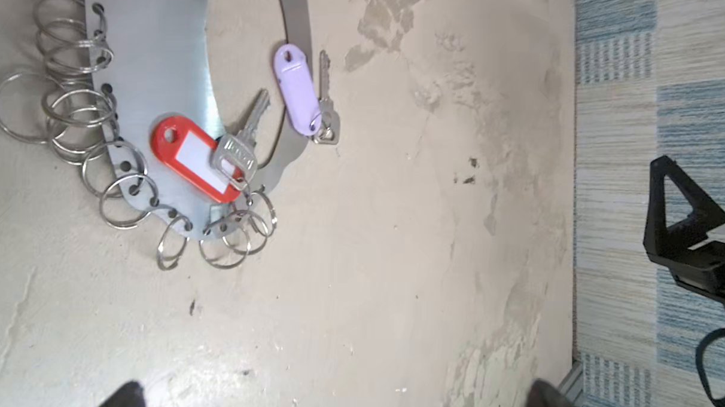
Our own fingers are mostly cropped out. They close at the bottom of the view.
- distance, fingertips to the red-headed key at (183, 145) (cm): 12
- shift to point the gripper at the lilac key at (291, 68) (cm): 3 left and 3 up
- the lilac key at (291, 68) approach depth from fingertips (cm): 16
